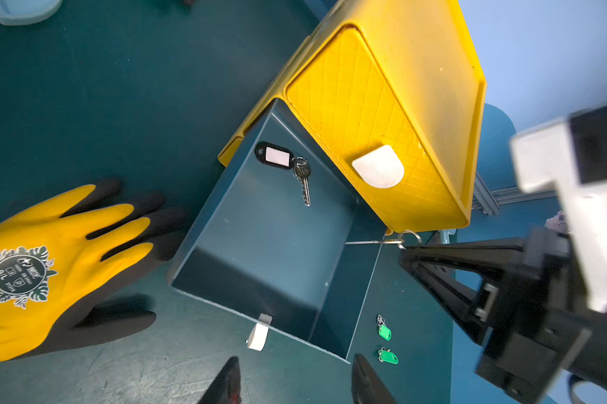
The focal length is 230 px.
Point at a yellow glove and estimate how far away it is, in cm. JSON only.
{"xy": [58, 257], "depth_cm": 18.7}
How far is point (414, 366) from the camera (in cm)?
52.9
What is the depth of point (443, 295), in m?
0.166
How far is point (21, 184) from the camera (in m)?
0.196
